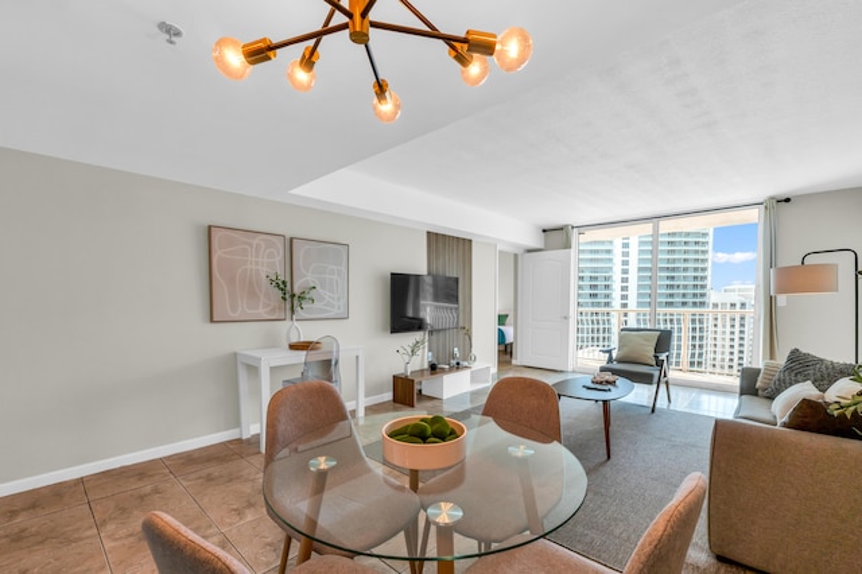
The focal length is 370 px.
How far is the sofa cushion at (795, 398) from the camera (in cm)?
228.5
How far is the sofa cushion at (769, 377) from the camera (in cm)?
308.2
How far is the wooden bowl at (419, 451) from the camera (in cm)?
127.0
